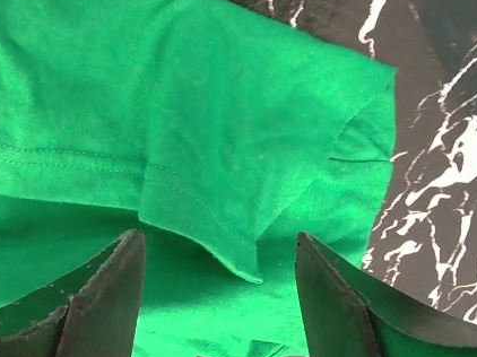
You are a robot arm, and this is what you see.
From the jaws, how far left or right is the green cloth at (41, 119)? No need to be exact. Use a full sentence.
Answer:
The arm's lateral step to align the jaws with the green cloth is 0.07 m left.
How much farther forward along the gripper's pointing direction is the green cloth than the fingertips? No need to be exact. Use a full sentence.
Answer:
Moving straight along its axis, the tool tip reaches the level of the green cloth after 0.05 m.
